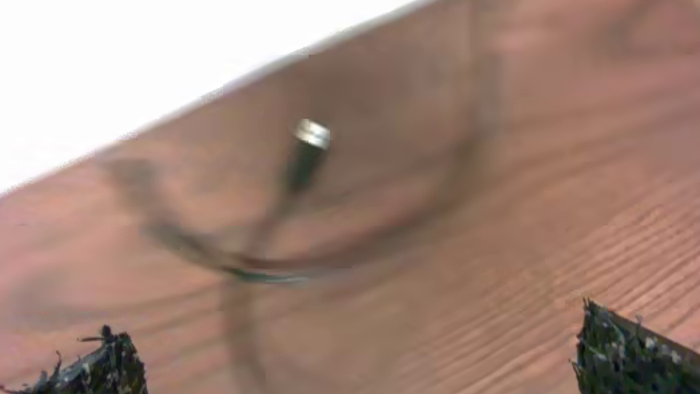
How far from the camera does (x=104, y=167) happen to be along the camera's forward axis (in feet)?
0.76

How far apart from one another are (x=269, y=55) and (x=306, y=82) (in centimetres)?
2.8

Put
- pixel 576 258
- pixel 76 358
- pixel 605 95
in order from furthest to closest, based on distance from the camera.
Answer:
pixel 605 95 → pixel 576 258 → pixel 76 358

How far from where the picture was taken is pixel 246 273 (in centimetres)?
21.6

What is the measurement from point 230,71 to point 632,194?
0.762 feet

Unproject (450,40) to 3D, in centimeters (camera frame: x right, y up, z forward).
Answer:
(6.0, 9.2, 25.8)

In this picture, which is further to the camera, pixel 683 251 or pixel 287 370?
pixel 683 251

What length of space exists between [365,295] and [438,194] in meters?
0.07

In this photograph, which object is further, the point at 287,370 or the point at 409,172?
the point at 409,172

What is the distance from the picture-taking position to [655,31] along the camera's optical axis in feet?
0.86

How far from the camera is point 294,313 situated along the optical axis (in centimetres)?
21.2

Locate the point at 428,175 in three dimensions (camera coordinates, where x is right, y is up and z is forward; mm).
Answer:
(42, 11, 234)

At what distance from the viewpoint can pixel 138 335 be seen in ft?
0.68

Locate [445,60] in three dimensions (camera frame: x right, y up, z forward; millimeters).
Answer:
(56, 79, 254)

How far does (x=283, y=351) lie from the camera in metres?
0.21

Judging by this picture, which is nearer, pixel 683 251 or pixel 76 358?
pixel 76 358

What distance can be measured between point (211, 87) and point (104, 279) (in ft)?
0.38

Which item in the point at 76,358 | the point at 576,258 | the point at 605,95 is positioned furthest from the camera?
the point at 605,95

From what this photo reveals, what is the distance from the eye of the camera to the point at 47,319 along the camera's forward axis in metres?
0.21

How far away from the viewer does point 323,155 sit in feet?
0.77

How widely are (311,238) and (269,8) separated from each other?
5.51 inches

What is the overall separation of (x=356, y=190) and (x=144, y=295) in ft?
0.39

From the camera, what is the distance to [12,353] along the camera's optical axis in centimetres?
20.3
